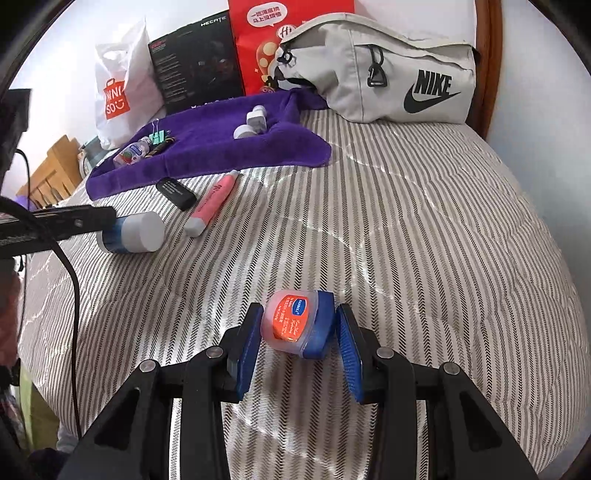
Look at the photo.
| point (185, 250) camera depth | 17.2 cm |
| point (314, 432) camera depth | 9.1 cm |
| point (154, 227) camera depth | 17.0 cm |
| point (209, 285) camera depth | 14.8 cm |
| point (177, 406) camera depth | 9.7 cm |
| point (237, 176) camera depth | 22.4 cm |
